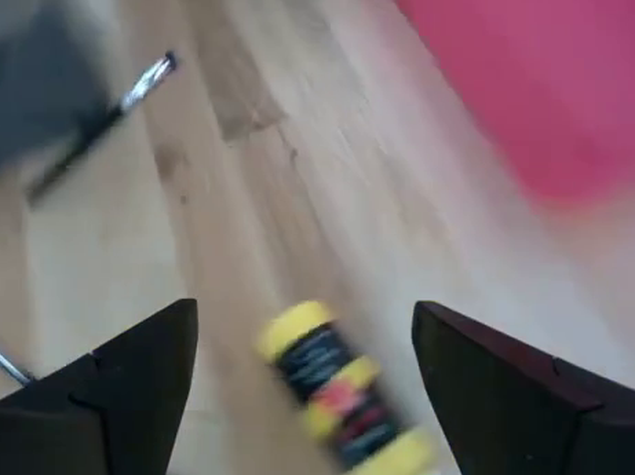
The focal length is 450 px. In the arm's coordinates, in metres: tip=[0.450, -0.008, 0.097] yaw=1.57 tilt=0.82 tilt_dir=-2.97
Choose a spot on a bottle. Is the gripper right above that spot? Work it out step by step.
Bottle: at (340, 391)
Spot straight below the gripper: (327, 374)
Offset right in the image ≈ 0.005 m
Offset up in the image ≈ -0.007 m
Image right, in the arm's axes = (cos(yaw), sin(yaw)) = (cos(1.57), sin(1.57)) = (0.001, 1.000)
Image up, in the arm's axes = (-sin(yaw), cos(yaw)) = (-1.000, 0.001)
Move = offset right × image right + offset up × image up = 0.005 × (0.001, 1.000) + (-0.007) × (-1.000, 0.001) = (0.007, 0.005) m
New position = tip + move = (0.450, -0.008) + (0.007, 0.005) = (0.457, -0.003) m
Distance to move = √(0.007² + 0.005²) = 0.009 m
Lined up (within 0.02 m)? 0.009 < 0.02, so yes
